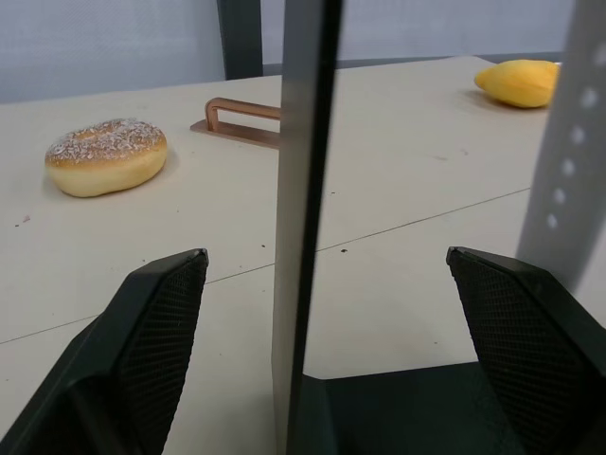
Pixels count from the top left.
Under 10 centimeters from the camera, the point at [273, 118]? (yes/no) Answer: no
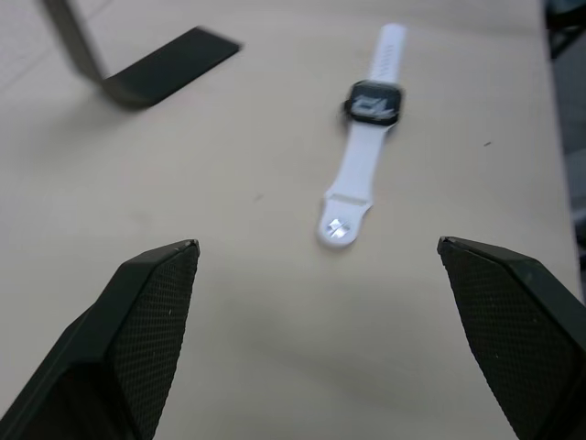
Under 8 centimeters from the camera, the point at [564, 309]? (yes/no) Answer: yes
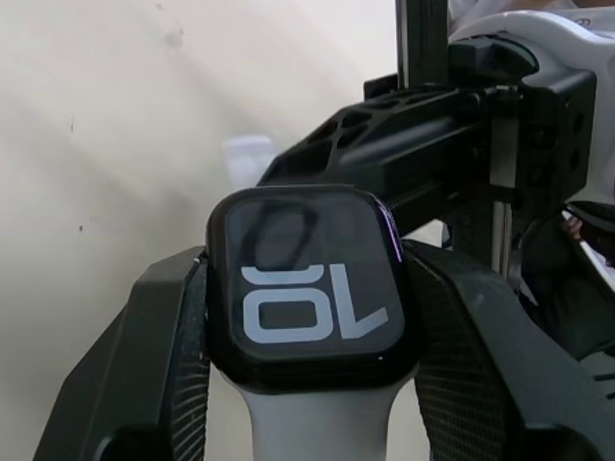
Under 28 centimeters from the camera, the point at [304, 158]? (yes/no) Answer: yes
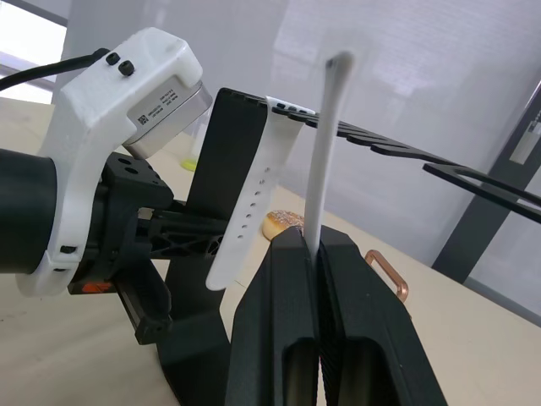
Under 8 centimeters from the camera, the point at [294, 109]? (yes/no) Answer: no
